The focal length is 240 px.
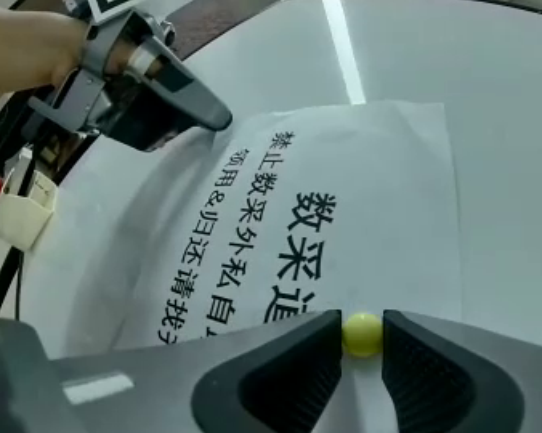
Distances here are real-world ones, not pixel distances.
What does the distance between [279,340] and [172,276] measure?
0.129 m

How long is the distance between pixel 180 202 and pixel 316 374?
18.2 cm

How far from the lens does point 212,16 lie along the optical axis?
315.0cm

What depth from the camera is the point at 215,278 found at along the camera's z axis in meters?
0.168

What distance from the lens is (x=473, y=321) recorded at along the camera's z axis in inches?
3.31

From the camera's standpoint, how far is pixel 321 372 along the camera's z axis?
92mm

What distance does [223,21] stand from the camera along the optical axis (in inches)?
114.64

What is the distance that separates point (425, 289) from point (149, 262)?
20.5cm

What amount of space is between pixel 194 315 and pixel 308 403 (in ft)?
0.329

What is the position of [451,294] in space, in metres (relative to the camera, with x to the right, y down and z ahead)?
(0.086, 0.042, 0.096)

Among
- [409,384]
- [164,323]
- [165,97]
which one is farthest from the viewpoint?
[165,97]

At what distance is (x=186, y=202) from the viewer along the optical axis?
0.725ft

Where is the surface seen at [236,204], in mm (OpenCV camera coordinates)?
(-26, -9, 191)

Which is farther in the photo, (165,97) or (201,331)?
(165,97)

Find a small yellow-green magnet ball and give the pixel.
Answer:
[363,335]

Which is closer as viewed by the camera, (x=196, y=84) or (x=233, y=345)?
(x=233, y=345)

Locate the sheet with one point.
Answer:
[335, 188]

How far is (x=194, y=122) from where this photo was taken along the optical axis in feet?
0.757

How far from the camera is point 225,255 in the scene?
17.3 cm
